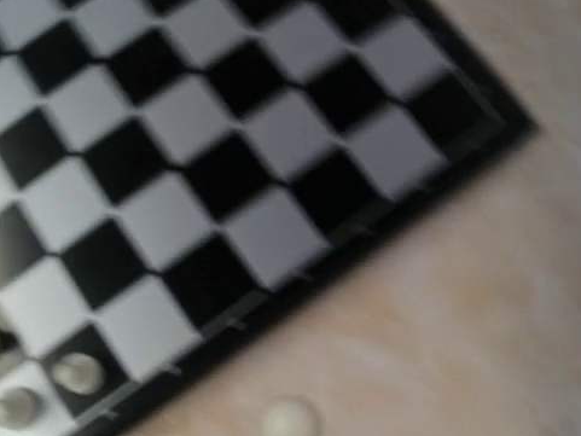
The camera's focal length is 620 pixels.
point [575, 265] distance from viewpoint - 0.267m
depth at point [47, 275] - 0.249m
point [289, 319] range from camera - 0.262m
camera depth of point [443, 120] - 0.264m
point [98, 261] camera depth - 0.250m
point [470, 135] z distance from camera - 0.263m
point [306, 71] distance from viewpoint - 0.269m
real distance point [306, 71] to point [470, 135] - 0.077m
